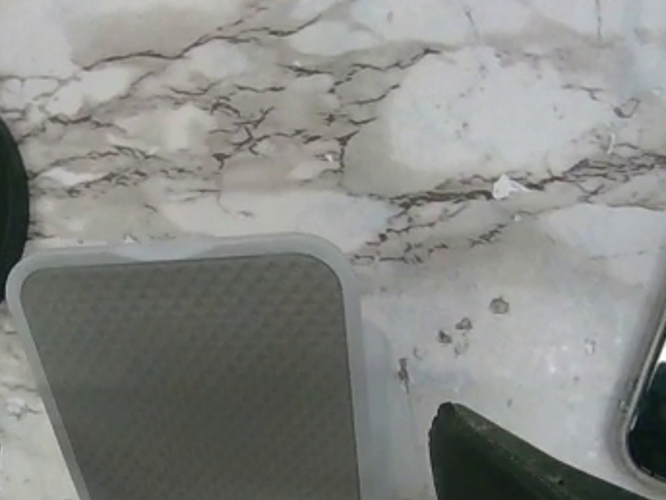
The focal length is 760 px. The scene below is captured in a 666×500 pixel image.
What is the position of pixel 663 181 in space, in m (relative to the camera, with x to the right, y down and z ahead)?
(0.099, -0.020, 0.246)

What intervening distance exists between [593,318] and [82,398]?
6.27 inches

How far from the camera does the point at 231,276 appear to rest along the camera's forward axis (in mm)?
130

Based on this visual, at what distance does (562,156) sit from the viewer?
25.0cm

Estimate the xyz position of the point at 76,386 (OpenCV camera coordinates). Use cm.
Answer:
(-5.0, 2.7, 14.2)

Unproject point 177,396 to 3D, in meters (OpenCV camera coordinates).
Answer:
(-0.030, 0.028, 0.142)

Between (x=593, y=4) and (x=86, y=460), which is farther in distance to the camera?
(x=593, y=4)

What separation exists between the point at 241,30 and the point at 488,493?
19.8 centimetres

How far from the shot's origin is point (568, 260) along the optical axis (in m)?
0.243

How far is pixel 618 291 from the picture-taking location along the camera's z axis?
0.787 ft

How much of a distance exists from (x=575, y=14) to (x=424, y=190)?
7.3cm

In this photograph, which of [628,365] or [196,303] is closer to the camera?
[196,303]

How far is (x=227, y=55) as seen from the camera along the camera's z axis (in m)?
0.268

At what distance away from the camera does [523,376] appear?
0.237 metres

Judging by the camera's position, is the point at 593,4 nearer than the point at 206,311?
No

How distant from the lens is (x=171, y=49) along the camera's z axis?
271 millimetres

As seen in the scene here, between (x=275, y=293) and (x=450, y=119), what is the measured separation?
0.466 ft

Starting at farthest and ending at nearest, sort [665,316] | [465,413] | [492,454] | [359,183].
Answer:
[359,183] > [665,316] > [465,413] > [492,454]

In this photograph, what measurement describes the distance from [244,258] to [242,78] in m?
0.150

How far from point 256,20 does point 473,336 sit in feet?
0.427

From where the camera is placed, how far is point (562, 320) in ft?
0.786

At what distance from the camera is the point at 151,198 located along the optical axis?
0.260 metres

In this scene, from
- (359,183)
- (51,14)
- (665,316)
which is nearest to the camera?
(665,316)
